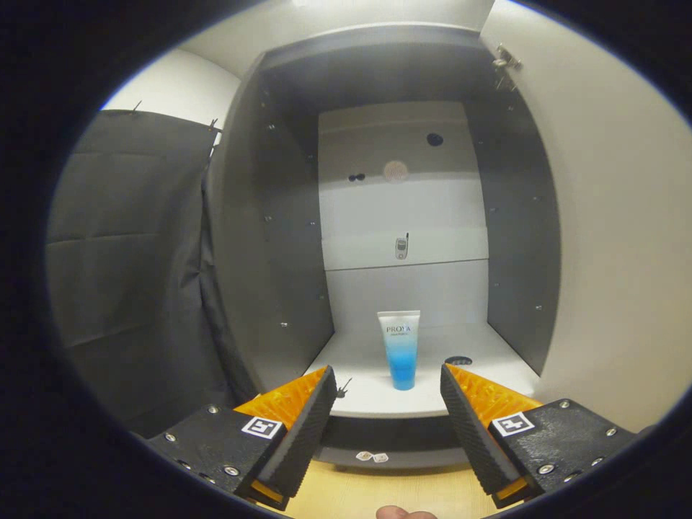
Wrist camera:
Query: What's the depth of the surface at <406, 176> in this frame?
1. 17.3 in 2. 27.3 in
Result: 1
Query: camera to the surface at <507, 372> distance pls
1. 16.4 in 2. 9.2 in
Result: 2
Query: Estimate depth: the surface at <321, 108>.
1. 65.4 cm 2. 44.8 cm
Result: 2
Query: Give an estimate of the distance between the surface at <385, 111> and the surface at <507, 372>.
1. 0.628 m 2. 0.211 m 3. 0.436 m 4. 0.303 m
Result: 1
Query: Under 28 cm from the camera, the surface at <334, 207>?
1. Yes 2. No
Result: 2
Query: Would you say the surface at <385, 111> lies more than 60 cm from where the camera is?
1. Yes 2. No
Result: 2
